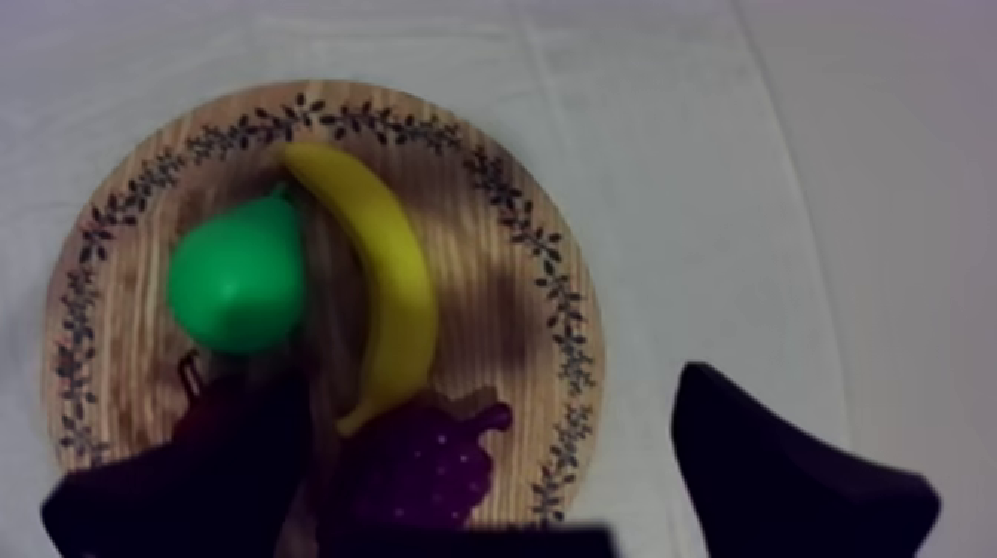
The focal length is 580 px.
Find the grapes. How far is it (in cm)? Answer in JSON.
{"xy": [422, 466], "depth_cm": 24.9}
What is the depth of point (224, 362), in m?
0.260
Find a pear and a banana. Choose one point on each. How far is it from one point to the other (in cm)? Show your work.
Pear: pixel (238, 284), depth ≈ 21.7 cm
Banana: pixel (383, 284), depth ≈ 26.6 cm
Difference across the image ≈ 5.2 cm
Depth difference = 26.6 - 21.7 = 4.9 cm
Distance = √(difference across the image² + depth difference²) = √(5.2² + 4.9²) = 7.1 cm
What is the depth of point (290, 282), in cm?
23.5
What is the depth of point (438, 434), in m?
0.256
